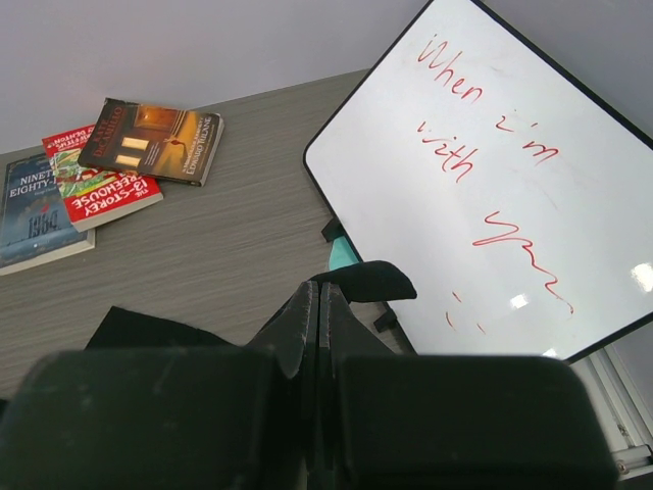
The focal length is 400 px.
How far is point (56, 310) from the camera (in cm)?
55.0
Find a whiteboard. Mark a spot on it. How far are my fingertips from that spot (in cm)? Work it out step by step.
Where the fingertips would meet: pixel (320, 293), depth ≈ 14.9 cm
Whiteboard: pixel (467, 168), depth ≈ 43.0 cm
Forward = object depth − fingertip depth = 43.0 − 14.9 = 28.1 cm
Right of the fingertips ≈ 15.4 cm
Down from the fingertips ≈ -10.0 cm
Total distance = √(forward² + right² + down²) = √(28.1² + 15.4² + (-10.0)²) = 33.6 cm
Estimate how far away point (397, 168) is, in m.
0.49
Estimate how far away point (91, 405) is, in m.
0.03
